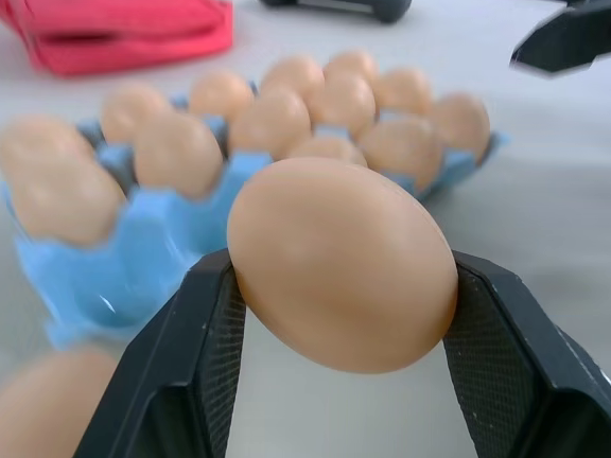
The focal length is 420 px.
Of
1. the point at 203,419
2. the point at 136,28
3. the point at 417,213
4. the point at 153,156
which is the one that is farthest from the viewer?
the point at 136,28

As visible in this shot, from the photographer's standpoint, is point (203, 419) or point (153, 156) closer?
point (203, 419)

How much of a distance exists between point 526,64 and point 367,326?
18.7 centimetres

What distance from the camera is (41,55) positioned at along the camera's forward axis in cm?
36.9

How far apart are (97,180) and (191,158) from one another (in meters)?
0.039

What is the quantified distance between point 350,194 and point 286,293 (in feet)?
0.074

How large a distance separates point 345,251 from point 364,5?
22.13 inches

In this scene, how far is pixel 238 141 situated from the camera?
0.661ft

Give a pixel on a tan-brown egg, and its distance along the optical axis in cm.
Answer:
(338,258), 7.6 cm

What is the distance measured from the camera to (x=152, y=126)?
18.9cm

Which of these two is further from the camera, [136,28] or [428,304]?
[136,28]

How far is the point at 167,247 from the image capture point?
166 mm

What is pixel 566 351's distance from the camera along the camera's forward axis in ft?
0.200

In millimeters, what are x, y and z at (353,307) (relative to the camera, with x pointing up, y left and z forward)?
(-15, -9, 77)

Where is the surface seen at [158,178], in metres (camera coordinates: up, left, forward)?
(0.022, 0.064, 0.182)

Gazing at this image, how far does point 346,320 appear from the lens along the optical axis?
0.254 ft

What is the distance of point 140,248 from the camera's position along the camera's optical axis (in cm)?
16.5

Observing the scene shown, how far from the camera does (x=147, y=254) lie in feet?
0.544
